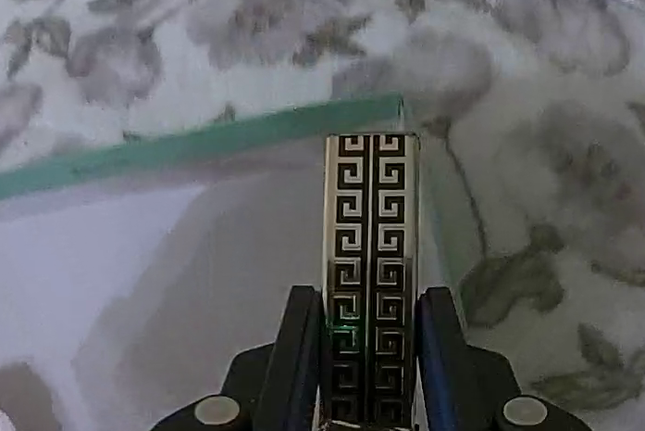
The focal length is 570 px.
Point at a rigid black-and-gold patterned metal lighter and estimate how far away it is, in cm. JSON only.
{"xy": [369, 288], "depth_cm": 11.6}
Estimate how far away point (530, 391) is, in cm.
16.2
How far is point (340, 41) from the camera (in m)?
0.245
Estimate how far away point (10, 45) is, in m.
0.280
